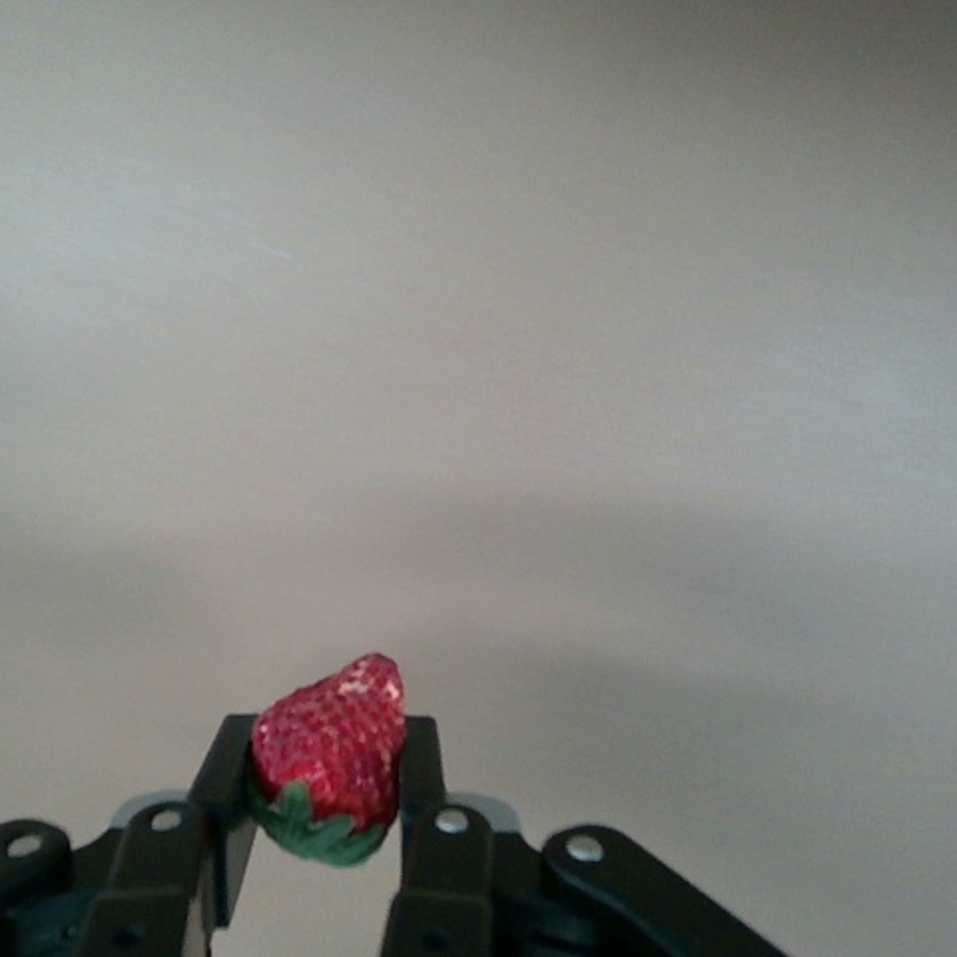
* **estimated width of the strawberry:** 2.7 centimeters
